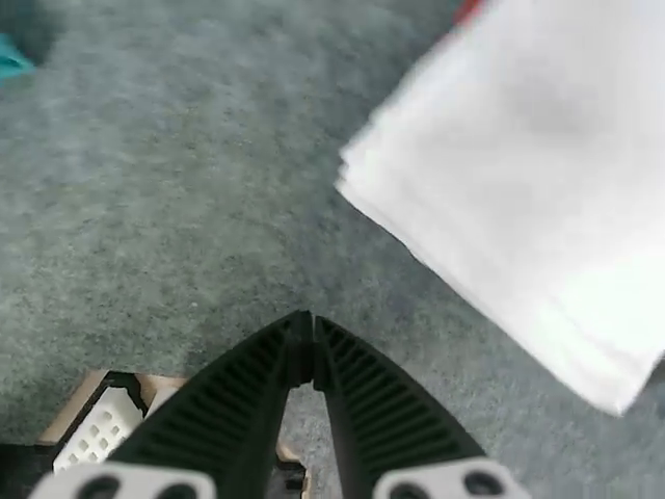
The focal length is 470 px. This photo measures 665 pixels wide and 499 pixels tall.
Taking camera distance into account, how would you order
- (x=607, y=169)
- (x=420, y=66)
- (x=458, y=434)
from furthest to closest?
(x=420, y=66)
(x=607, y=169)
(x=458, y=434)

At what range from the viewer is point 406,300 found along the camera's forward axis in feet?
0.817

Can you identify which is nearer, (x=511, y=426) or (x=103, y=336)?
(x=103, y=336)

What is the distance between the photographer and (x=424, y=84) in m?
0.165

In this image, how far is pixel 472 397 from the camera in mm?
271

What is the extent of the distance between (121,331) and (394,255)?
14.6 cm

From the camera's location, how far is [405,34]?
0.684 ft

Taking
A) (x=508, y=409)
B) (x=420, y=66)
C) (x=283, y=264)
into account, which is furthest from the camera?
(x=508, y=409)

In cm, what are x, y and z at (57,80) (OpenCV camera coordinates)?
(-12.5, -7.4, 20.5)

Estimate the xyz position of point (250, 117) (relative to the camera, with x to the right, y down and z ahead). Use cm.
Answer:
(-4.2, -6.1, 21.5)

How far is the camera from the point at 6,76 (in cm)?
20.2

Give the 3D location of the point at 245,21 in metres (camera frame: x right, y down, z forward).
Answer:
(-0.042, -0.099, 0.203)

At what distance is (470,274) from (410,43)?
10.7 centimetres

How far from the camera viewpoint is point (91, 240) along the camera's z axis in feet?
0.747

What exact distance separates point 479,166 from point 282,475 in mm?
210

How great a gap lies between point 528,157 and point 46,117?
20.5 cm

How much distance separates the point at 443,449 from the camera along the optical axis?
0.275 ft

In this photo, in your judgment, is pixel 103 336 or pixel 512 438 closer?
pixel 103 336

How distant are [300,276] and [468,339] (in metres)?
0.099

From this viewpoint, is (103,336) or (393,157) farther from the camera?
(103,336)

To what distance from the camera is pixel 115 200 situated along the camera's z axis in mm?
222

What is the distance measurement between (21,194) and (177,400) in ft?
0.591

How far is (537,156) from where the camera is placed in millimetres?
171
